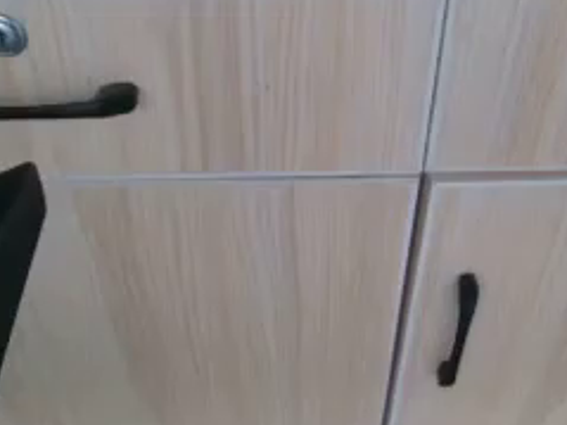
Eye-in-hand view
**Question:** depth of the spot at pixel (86, 350)
Roughly is fine.
**Answer:** Roughly 0.58 metres

**Question:** How much distance separates the camera from the spot at pixel (264, 319)? Roughly is fine.
**Answer:** Roughly 0.55 metres

**Question:** The spot at pixel (103, 231) — depth? Roughly is fine.
**Answer:** Roughly 0.47 metres

**Question:** please estimate depth for the spot at pixel (176, 10)
Roughly is fine.
**Answer:** Roughly 0.35 metres

**Question:** Distance of the spot at pixel (461, 138) from the lens? Roughly is fine.
**Answer:** Roughly 0.42 metres

